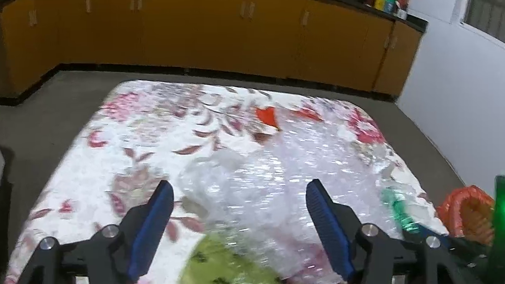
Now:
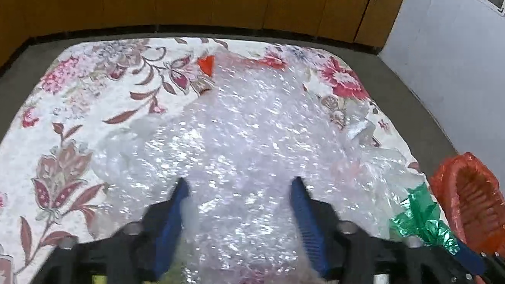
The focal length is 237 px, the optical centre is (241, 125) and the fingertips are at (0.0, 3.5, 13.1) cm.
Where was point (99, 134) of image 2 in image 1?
[171, 161]
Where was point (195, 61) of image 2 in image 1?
[246, 109]
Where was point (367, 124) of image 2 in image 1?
[389, 163]
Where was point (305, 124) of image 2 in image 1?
[342, 162]
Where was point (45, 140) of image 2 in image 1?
[117, 161]
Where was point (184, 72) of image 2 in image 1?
[237, 118]
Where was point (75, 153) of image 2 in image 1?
[149, 175]
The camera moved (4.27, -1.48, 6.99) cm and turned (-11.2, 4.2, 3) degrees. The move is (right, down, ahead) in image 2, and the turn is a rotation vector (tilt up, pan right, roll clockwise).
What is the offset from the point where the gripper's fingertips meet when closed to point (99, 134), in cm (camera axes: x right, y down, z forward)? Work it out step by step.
Match in image 1: (171, 161)
Lens distortion: too large to triangulate
Estimated depth ≈ 22.4 cm
Right of the camera ≈ -15.4 cm
Down from the camera ≈ 0.9 cm
Offset = (right, down, depth) − fingertips = (-15.4, 0.9, 22.4) − (0.0, 3.5, 13.1) = (-15.4, -2.6, 9.3) cm
Between the fingers? no
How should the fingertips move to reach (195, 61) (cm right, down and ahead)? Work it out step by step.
Match in image 1: (246, 109)
Lens distortion: too large to triangulate
Estimated depth ≈ 34.4 cm
Right of the camera ≈ -6.9 cm
Down from the camera ≈ -9.8 cm
Offset = (right, down, depth) − fingertips = (-6.9, -9.8, 34.4) − (0.0, 3.5, 13.1) = (-6.9, -13.3, 21.3) cm
Between the fingers? no
